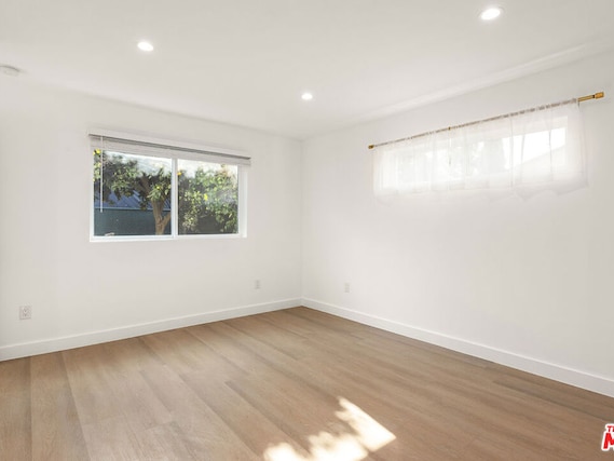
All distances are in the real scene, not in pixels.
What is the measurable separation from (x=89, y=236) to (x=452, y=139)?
359cm

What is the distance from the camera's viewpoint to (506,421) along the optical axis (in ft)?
6.93

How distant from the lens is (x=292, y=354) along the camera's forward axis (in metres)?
3.21

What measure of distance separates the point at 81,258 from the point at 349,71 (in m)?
2.99

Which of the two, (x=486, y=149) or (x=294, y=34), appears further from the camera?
(x=486, y=149)

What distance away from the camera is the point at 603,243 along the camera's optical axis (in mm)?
2467

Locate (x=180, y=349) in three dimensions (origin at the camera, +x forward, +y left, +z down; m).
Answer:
(3.31, 1.19, 1.12)

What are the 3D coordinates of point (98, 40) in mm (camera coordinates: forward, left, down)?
(2376, 1402, -1279)

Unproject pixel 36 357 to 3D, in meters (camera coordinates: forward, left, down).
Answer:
(3.07, 2.36, 1.11)

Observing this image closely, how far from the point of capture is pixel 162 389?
2530 mm

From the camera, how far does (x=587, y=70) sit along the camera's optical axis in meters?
2.54

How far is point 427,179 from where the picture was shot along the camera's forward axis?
349 centimetres

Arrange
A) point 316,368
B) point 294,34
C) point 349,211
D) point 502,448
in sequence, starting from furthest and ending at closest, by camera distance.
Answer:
point 349,211, point 316,368, point 294,34, point 502,448

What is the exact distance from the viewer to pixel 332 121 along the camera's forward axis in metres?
4.18

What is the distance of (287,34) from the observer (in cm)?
229

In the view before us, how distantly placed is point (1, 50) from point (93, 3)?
1.12 meters

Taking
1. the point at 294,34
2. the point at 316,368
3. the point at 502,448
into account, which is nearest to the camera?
the point at 502,448

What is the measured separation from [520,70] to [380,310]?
2644 mm

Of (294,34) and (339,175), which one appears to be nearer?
(294,34)

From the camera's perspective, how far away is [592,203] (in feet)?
8.25

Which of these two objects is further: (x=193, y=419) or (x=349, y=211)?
(x=349, y=211)

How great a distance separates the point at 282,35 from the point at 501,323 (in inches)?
112

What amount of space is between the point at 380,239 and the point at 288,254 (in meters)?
1.47
